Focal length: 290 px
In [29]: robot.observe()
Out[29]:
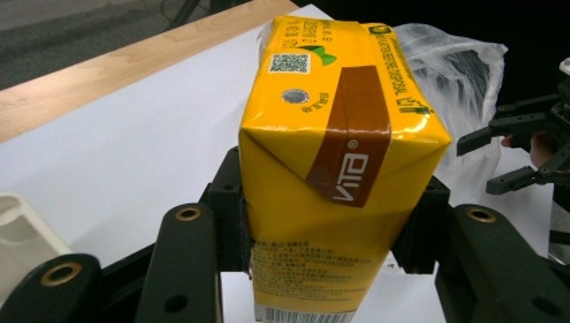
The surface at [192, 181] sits twenty-eight centimetres from the camera.
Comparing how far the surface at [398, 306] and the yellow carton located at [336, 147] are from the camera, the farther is the surface at [398, 306].
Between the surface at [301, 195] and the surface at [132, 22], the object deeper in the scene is the surface at [132, 22].
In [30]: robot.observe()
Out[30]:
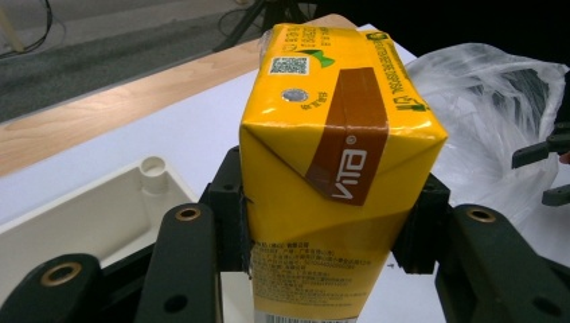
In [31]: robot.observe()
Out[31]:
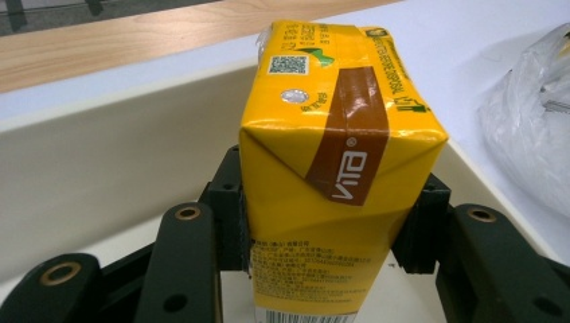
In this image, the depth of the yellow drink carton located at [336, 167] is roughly six centimetres.
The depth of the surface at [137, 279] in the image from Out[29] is seven centimetres.
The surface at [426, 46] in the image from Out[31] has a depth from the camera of twenty-eight centimetres.
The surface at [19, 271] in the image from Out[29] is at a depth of nineteen centimetres.
